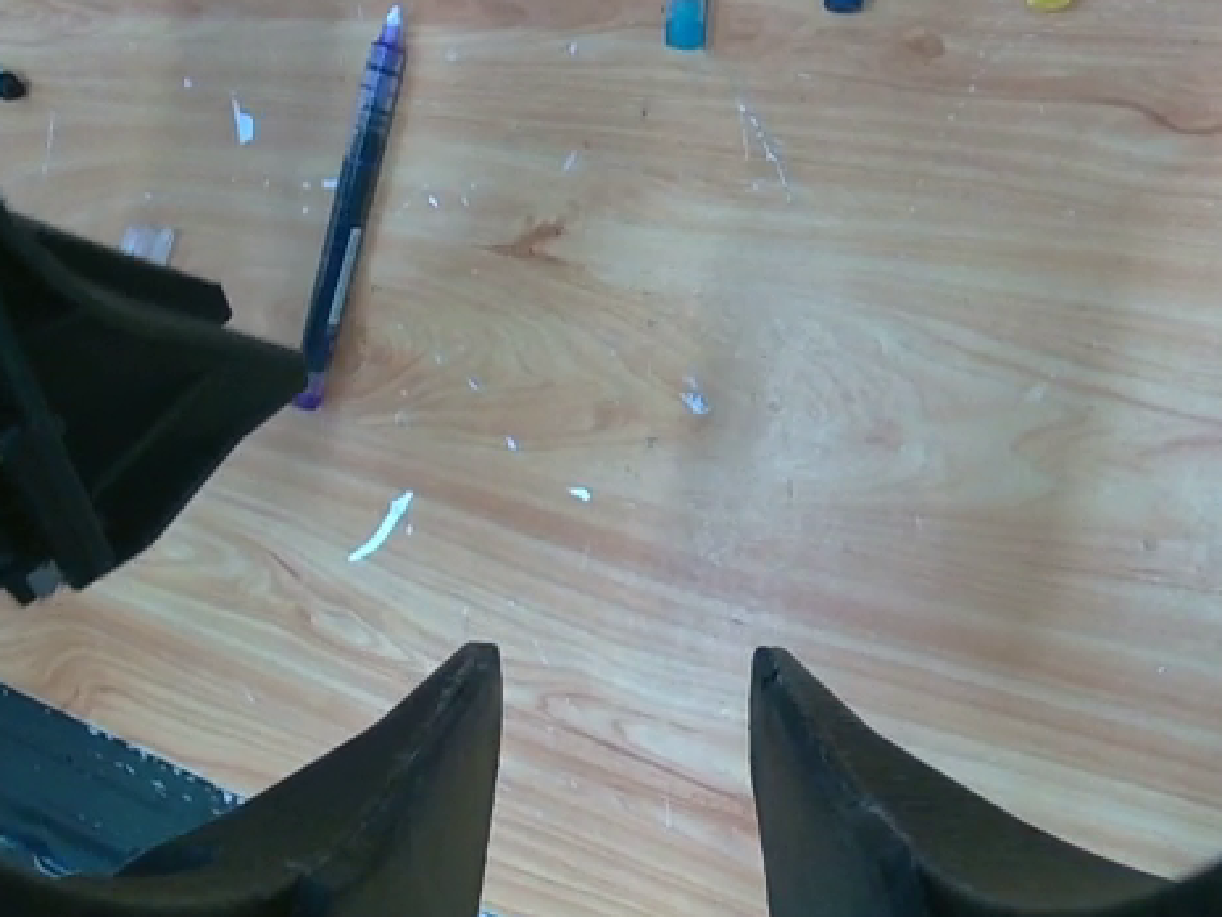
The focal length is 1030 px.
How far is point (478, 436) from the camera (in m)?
0.30
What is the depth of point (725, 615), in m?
0.27
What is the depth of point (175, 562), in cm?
36.0
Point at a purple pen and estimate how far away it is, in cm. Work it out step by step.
Pixel: (380, 90)
Edges: (303, 406), (400, 6)
Span in pixels = sqrt((400 - 303)^2 + (406 - 6)^2) = 412 px
Real span ≈ 12.0 cm
Distance = focal length * real span / span in pixels = 1030 * 12.0 / 412 = 30.0 cm
